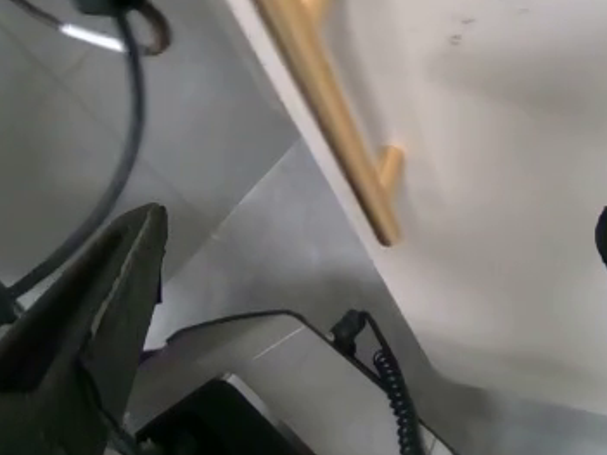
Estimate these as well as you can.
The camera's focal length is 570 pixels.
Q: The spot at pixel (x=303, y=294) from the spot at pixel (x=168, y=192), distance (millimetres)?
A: I'd say 264 millimetres.
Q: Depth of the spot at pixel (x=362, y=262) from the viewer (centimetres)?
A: The spot at pixel (x=362, y=262) sits about 88.3 centimetres away.
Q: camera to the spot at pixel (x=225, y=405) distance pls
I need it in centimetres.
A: Roughly 67.8 centimetres from the viewpoint.
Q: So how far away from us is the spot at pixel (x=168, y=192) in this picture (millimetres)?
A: 904 millimetres from the camera.
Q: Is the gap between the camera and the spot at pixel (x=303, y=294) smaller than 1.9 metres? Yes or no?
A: Yes.
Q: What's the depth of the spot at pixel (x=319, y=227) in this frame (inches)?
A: I'd say 36.8 inches.
